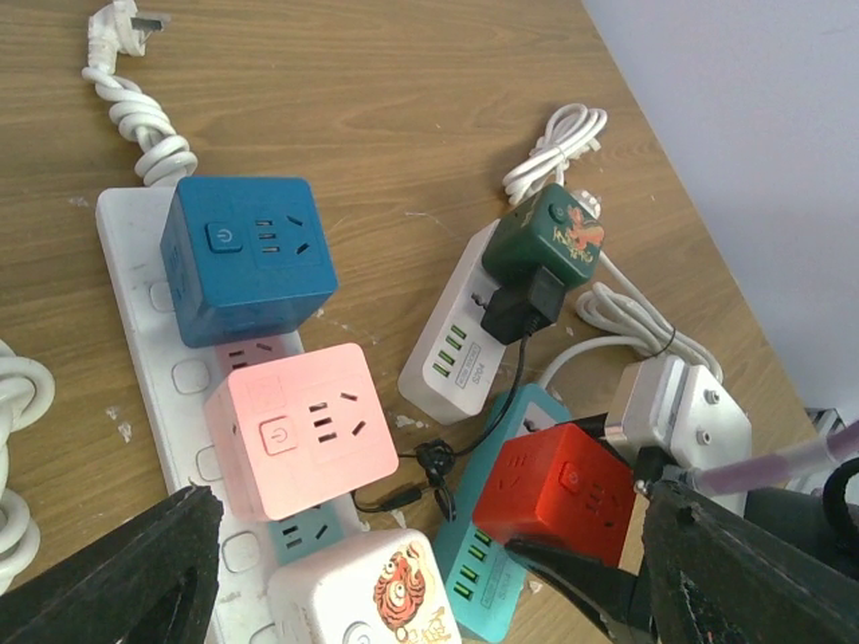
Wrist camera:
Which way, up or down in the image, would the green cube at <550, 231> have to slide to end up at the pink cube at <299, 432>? Down.
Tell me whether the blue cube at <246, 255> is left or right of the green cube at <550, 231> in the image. Left.
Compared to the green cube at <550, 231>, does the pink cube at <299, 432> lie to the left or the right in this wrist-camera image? Left.
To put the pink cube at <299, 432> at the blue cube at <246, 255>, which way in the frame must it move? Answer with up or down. Up.
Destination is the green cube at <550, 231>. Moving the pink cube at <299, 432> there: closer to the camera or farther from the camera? Farther.
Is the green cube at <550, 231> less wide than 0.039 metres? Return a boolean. False
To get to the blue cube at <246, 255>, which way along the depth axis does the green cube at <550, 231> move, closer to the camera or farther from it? Closer.
